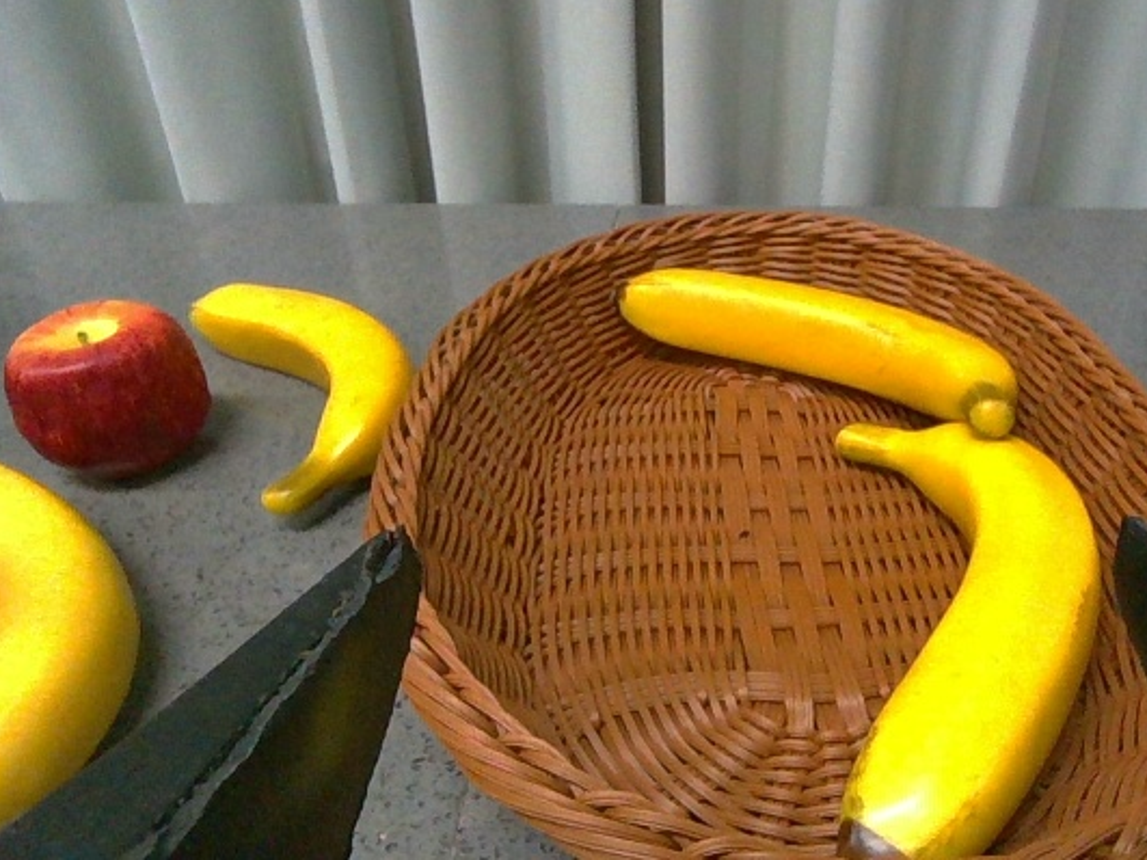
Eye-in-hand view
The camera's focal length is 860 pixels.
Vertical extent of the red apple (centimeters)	6.4
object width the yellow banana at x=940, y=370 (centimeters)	3.8
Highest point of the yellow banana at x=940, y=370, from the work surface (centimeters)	5.3
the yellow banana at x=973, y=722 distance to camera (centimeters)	20.1
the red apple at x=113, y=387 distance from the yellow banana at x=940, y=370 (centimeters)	31.8
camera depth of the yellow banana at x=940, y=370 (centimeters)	33.9
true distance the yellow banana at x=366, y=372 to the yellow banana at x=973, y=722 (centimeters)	26.6
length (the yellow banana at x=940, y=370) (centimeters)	17.2
